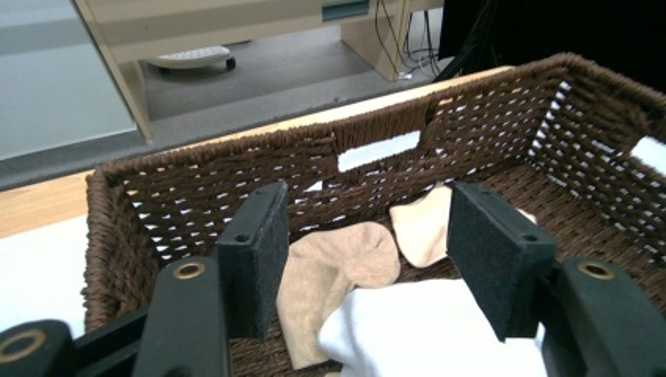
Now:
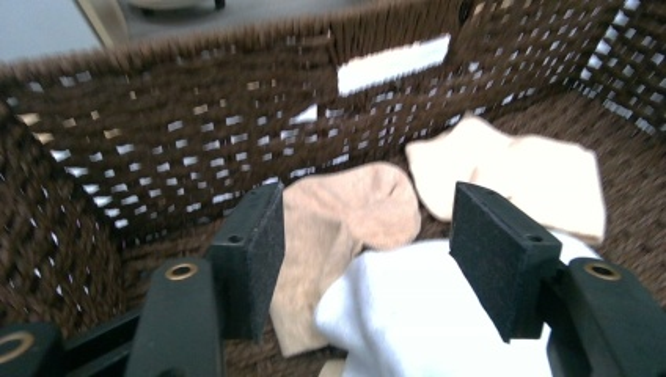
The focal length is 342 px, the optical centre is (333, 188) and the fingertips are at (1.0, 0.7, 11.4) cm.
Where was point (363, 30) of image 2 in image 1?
[356, 131]
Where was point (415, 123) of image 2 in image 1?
[397, 191]
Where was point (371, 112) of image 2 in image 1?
[362, 184]
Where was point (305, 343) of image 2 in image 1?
[311, 359]
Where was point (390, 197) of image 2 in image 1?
[376, 248]
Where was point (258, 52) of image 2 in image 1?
[284, 148]
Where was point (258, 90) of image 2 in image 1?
[281, 171]
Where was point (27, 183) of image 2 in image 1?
[130, 235]
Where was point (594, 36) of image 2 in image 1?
[533, 126]
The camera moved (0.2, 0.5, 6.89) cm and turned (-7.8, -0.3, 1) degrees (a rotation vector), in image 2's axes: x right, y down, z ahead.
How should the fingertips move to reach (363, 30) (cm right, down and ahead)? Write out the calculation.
Same point in image 1: (356, 131)
Lens distortion: small
Corrected for the turn = (356, 131) rotated by (7.8, 0.3, -1) degrees = (357, 81)
Parallax in y = 81 − 30 = 51 px
Pixels from centre = 81 − 188 = -107 px
Depth = (focal length × move down − pixels from centre × move ahead) ÷ parallax = (342 × 0.5 − (-107) × 6.89) ÷ 51 = (171 − (-737.23)) ÷ 51 = 908.23 ÷ 51 = 17.8 cm
Right of the camera = (x − centre x) × depth ÷ focal length = (363 − 333) × 17.8 ÷ 342 = 1.6 cm
Down from the camera = (y − centre y) × depth ÷ focal length = (30 − 188) × 17.8 ÷ 342 = -8.2 cm
From the fingertips = (right, down, depth) − fingertips = (1.6, -8.2, 17.8) − (1.0, 0.7, 11.4) = (0.6, -8.9, 6.4) cm
Would the fingertips close on that exact spot? no
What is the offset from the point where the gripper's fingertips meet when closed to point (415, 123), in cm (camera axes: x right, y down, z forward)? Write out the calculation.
Same point in image 1: (397, 191)
Lens distortion: small
Corrected for the turn = (397, 191) rotated by (7.8, 0.3, -1) degrees = (399, 143)
Parallax in y = 143 − 123 = 20 px
Pixels from centre = 143 − 188 = -45 px
Depth = (focal length × move down − pixels from centre × move ahead) ÷ parallax = (342 × 0.5 − (-45) × 6.89) ÷ 20 = (171 − (-310.05)) ÷ 20 = 481.05 ÷ 20 = 24.1 cm
Right of the camera = (x − centre x) × depth ÷ focal length = (415 − 333) × 24.1 ÷ 342 = 5.8 cm
Down from the camera = (y − centre y) × depth ÷ focal length = (123 − 188) × 24.1 ÷ 342 = -4.6 cm
From the fingertips = (right, down, depth) − fingertips = (5.8, -4.6, 24.1) − (1.0, 0.7, 11.4) = (4.8, -5.3, 12.7) cm
Would the fingertips close on that exact spot? no
